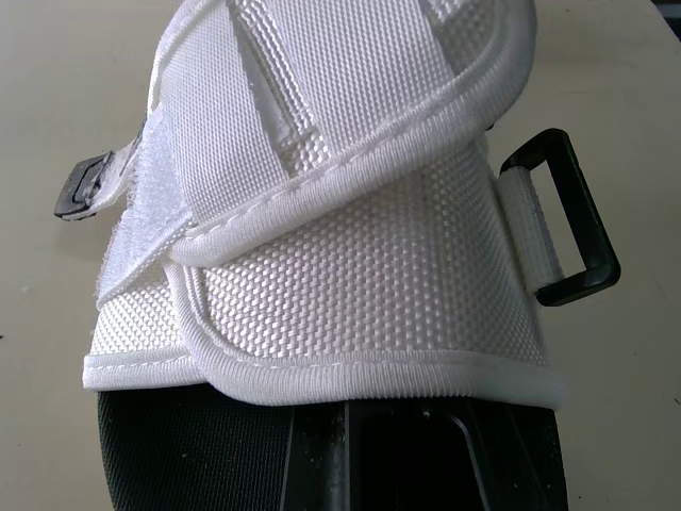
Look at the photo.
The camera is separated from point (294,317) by 0.062 m.
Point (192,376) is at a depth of 0.070 m.
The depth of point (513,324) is 0.069 m.
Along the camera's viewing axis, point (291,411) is 0.061 m out.
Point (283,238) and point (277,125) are 0.018 m apart.
